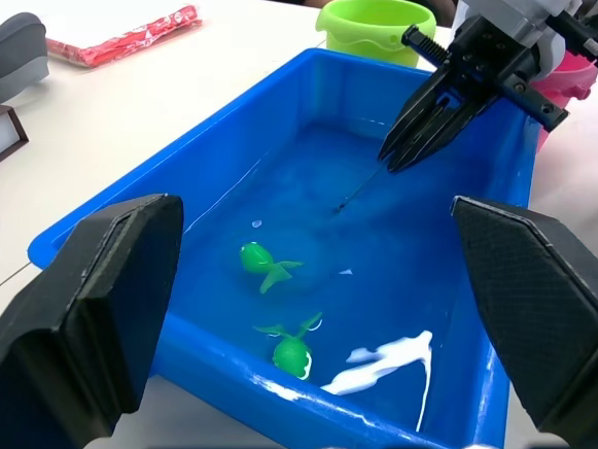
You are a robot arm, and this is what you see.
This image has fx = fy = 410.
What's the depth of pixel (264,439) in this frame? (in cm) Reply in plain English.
The depth of pixel (264,439) is 17.3 centimetres.
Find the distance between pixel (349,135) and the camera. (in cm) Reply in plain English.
The depth of pixel (349,135) is 32.8 centimetres.
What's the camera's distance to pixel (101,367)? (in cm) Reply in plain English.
Measured from the camera, pixel (101,367) is 6.2 centimetres away.
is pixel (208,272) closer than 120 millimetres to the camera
No
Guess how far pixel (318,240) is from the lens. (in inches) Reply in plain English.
Pixel (318,240) sits 10.4 inches from the camera.
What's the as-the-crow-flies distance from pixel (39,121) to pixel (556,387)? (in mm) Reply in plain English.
Taking depth into account, pixel (39,121) and pixel (556,387) are 474 millimetres apart.
